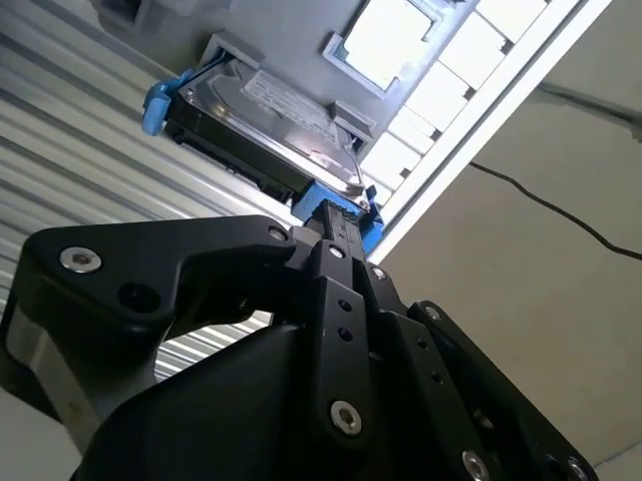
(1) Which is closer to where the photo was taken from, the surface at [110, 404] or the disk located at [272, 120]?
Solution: surface at [110, 404]
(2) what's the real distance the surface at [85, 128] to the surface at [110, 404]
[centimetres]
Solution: 32.6
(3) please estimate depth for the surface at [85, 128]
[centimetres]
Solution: 31.9
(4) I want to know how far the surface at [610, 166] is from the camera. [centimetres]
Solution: 120.0
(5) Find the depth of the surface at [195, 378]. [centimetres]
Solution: 6.4
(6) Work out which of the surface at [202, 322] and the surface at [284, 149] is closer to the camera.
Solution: surface at [202, 322]
